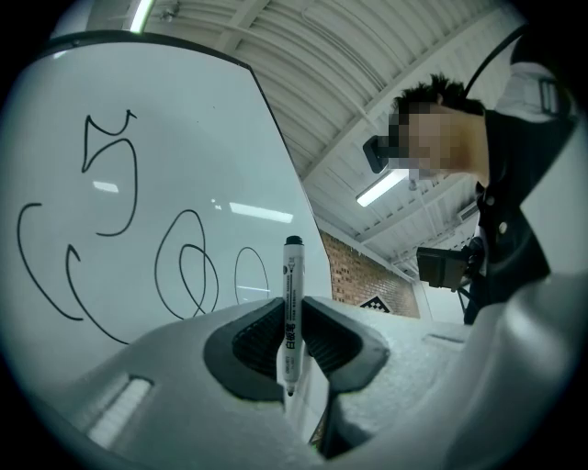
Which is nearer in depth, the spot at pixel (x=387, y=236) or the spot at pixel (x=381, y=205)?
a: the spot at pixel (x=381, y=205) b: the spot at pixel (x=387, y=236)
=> a: the spot at pixel (x=381, y=205)
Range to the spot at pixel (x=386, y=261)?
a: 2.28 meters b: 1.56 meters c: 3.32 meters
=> c: 3.32 meters
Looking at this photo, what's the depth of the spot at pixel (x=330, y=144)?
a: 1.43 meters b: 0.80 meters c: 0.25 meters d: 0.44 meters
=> a: 1.43 meters
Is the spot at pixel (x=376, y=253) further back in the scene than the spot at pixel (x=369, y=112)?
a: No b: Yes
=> b: Yes
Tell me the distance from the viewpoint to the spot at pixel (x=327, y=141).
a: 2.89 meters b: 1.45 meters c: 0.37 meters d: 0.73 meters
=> b: 1.45 meters
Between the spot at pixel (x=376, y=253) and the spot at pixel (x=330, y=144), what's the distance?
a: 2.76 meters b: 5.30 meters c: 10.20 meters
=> a: 2.76 meters
